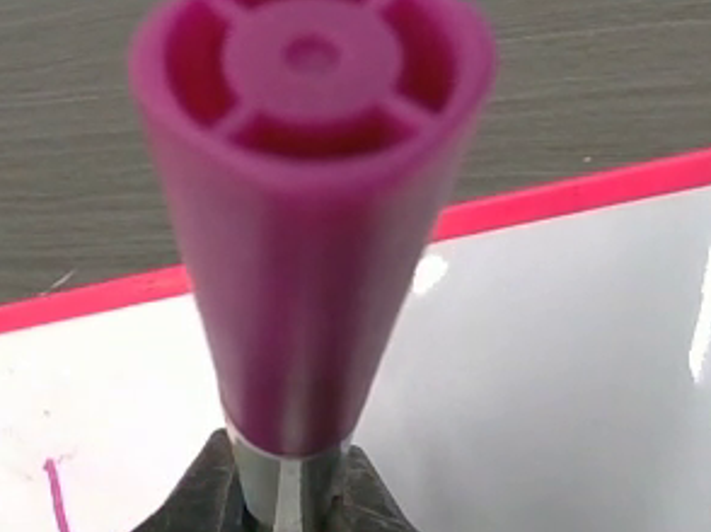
camera-to-point at (126, 25) distance: 52.7cm
the point at (175, 42) depth (from camera): 5.9cm
the thick magenta plastic marker located at (303, 182) range from camera: 5.5cm
estimated depth of the point at (499, 317): 17.9cm
the point at (93, 310) depth value: 19.8cm
